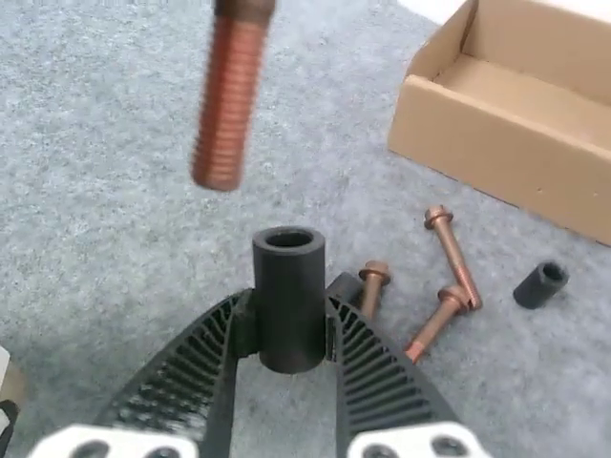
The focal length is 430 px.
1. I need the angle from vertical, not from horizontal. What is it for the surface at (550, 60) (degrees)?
1
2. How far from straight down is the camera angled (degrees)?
36
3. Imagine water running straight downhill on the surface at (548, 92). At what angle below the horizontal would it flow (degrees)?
2
